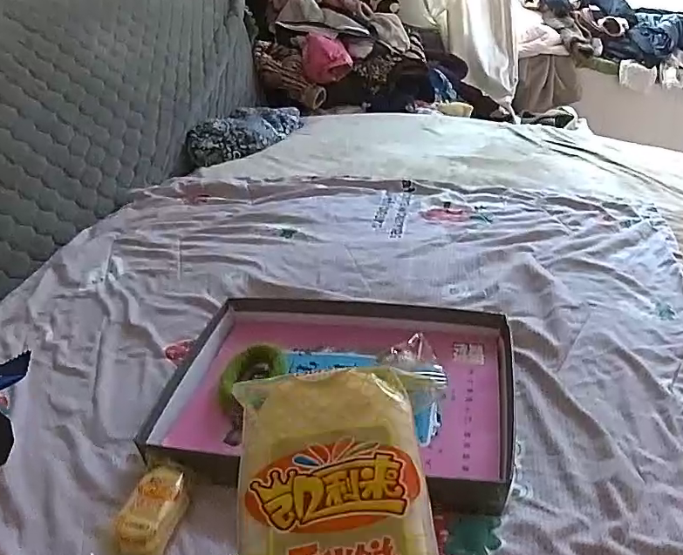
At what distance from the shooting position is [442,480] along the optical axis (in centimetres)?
34.1

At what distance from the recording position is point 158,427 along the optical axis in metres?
0.426

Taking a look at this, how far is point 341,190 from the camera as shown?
0.935 m

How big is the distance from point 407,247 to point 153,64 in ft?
2.997

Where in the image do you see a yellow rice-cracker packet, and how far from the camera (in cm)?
[337,519], 9.3 cm

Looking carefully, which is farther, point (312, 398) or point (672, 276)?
point (672, 276)

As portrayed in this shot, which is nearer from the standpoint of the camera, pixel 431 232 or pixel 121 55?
pixel 431 232

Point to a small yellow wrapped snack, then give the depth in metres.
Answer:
[149, 511], 0.335 metres

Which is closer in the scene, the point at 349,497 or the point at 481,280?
the point at 349,497

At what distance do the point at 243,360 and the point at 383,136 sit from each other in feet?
3.360

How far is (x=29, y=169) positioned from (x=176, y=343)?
1.834 feet

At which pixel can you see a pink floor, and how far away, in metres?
[471,423], 0.423 metres

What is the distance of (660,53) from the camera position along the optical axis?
223.2 centimetres

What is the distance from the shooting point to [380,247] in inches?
27.98

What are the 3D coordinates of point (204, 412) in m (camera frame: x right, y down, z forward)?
(-0.124, 0.117, 0.459)

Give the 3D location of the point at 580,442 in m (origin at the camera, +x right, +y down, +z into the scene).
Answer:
(0.198, 0.127, 0.395)

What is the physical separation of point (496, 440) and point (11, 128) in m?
0.919

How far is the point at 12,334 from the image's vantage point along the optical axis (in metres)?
0.607

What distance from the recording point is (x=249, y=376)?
50.0cm

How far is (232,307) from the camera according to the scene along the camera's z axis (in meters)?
0.580
